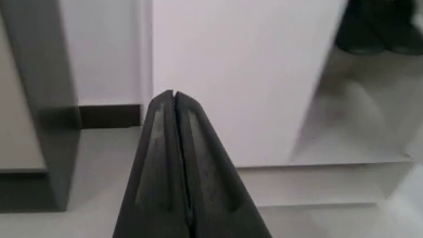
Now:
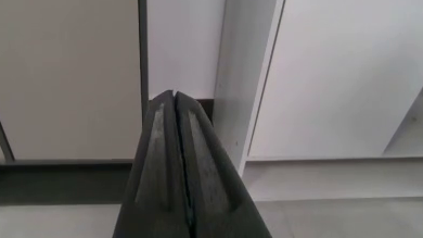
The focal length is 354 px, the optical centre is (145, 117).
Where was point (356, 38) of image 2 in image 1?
[236, 44]
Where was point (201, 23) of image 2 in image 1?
[118, 28]
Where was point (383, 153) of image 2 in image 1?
[291, 160]
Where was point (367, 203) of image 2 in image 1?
[287, 211]
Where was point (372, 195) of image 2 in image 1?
[293, 202]
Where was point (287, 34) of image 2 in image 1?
[163, 41]
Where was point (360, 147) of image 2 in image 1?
[266, 154]
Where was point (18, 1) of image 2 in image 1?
out of view
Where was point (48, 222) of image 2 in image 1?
out of view
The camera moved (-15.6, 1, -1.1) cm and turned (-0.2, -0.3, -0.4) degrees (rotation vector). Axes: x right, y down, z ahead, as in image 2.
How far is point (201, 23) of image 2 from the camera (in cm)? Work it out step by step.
Same point in image 1: (118, 28)
Lens distortion: small
Corrected for the turn = (118, 28) rotated by (0.2, 0.3, 0.4) degrees = (120, 27)
Shift in x = 120 − 201 = -81 px
Pixels from centre = 120 − 145 = -25 px
Depth = (focal length × move right − pixels from centre × move ahead) ÷ shift = (354 × (-15.6) − (-25) × (-1.1)) ÷ (-81) = (-5522.4 − 27.5) ÷ (-81) = -5549.9 ÷ (-81) = 68.5 cm
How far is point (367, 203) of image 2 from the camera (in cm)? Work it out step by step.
Same point in image 1: (287, 211)
Lens distortion: small
Corrected for the turn = (287, 211) rotated by (0.2, 0.3, 0.4) degrees = (288, 211)
Shift in x = 288 − 367 = -79 px
Pixels from centre = 288 − 145 = 143 px
Depth = (focal length × move right − pixels from centre × move ahead) ÷ shift = (354 × (-15.6) − 143 × (-1.1)) ÷ (-79) = (-5522.4 − (-157.3)) ÷ (-79) = -5365.1 ÷ (-79) = 67.9 cm
